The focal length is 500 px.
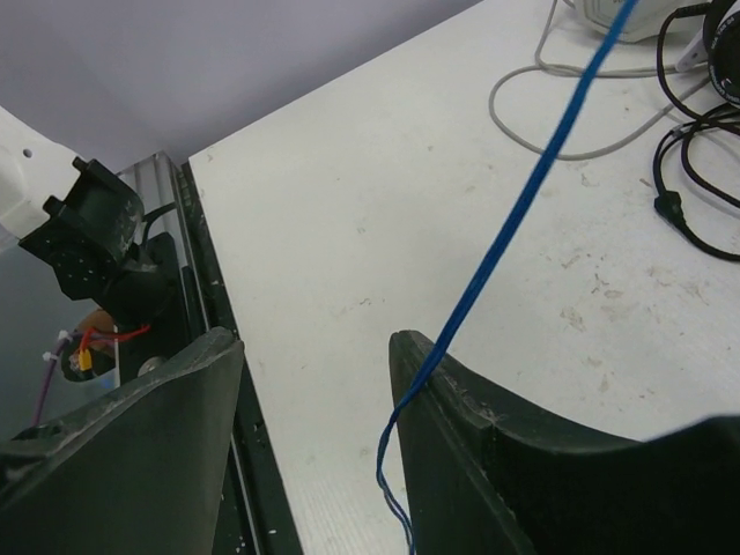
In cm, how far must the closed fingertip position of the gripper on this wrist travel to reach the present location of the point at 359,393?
22.4

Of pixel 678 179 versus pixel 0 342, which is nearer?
pixel 678 179

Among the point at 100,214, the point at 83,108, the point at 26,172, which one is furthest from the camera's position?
the point at 83,108

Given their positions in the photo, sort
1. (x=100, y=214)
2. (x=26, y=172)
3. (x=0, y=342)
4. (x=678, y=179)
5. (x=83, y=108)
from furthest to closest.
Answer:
(x=83, y=108) → (x=0, y=342) → (x=678, y=179) → (x=100, y=214) → (x=26, y=172)

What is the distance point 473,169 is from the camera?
47.8 cm

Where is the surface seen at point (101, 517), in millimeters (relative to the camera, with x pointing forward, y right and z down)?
(58, -33, 29)

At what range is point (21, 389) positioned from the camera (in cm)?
46.0

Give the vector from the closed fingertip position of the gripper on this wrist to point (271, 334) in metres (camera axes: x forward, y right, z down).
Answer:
(0.272, -0.067, 0.031)

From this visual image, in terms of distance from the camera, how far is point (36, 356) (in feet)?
1.587

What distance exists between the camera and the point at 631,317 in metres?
0.344

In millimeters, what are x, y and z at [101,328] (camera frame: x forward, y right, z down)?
(471, -265, 51)

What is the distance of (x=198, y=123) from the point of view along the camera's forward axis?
665 mm

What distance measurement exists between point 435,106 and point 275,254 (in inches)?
9.63

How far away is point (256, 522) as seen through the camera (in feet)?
1.056

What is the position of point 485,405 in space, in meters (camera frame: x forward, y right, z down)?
(0.088, 0.019, 0.022)

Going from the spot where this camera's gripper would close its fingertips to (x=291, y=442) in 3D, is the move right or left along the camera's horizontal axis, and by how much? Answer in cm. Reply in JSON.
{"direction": "left", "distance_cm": 3.9}

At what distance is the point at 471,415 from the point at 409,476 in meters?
0.052

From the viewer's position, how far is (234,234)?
1.712 feet

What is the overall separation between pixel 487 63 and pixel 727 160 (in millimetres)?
275

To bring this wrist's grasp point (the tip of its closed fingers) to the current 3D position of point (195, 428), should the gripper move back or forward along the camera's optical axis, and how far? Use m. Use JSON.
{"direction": "back", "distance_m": 0.048}

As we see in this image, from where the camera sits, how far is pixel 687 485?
1.49 inches

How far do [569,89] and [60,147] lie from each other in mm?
465

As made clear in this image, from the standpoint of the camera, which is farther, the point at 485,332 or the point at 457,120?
the point at 457,120

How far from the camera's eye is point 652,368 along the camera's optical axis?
32.0 cm

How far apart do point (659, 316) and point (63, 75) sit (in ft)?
2.143

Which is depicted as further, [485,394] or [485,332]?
[485,332]

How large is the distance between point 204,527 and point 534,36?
0.625 m
